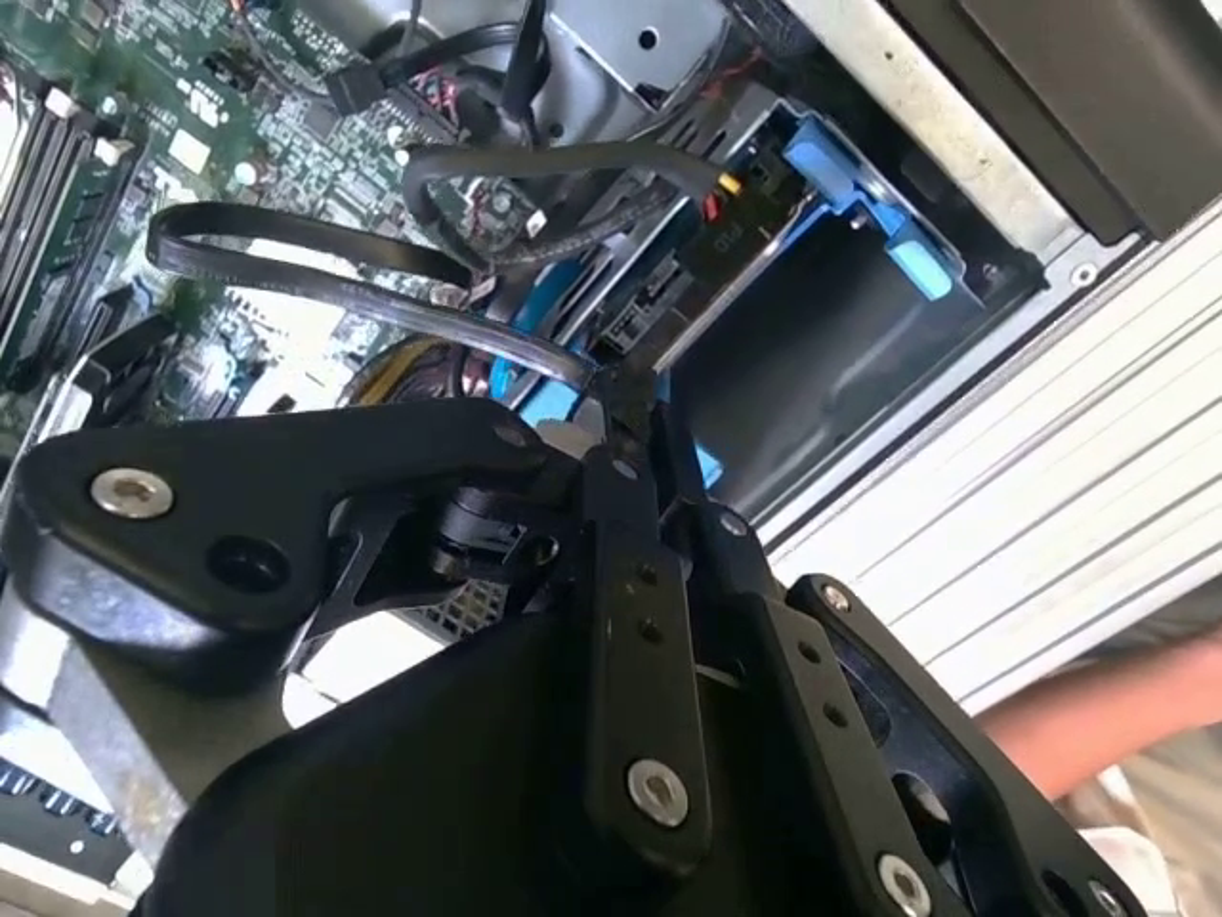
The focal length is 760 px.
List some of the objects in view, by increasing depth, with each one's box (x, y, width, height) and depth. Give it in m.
black cable connector: [325, 63, 63, 54]; 0.262 m
green circuit board: [0, 0, 533, 373]; 0.285 m

